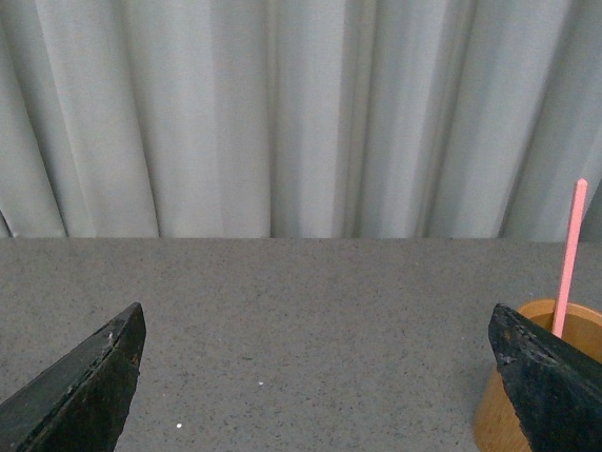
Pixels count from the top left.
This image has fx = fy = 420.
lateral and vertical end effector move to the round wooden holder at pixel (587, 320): Right: 23cm, down: 16cm
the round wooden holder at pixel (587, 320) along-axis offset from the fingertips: 16cm
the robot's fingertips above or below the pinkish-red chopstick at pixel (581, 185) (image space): Below
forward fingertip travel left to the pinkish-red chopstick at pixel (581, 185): 21cm
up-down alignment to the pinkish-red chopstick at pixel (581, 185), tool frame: Down: 7cm
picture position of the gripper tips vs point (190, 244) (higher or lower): Lower
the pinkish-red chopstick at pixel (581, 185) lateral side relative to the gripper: Right
